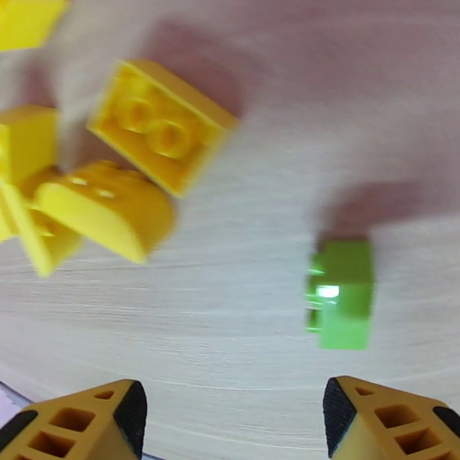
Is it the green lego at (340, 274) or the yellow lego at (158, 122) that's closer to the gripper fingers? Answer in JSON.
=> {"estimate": "green lego"}
